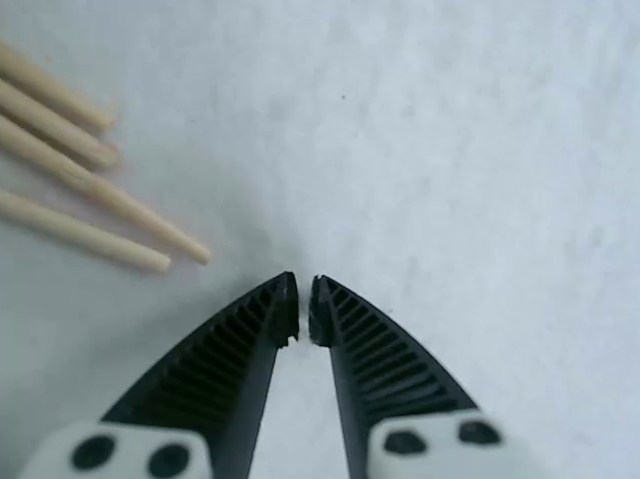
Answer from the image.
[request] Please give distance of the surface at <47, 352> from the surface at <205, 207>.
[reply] ~6.1 cm
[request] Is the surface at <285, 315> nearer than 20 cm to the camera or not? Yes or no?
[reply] Yes
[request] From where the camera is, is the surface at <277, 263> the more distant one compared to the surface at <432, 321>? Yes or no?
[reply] No
